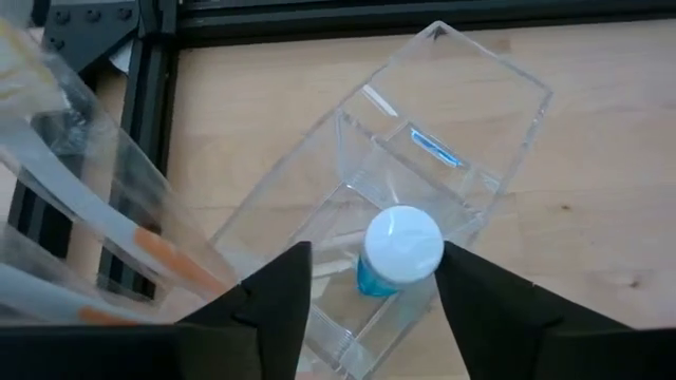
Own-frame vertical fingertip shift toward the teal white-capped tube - up
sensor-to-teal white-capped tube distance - 9.2 cm
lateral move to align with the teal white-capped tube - 0.6 cm right
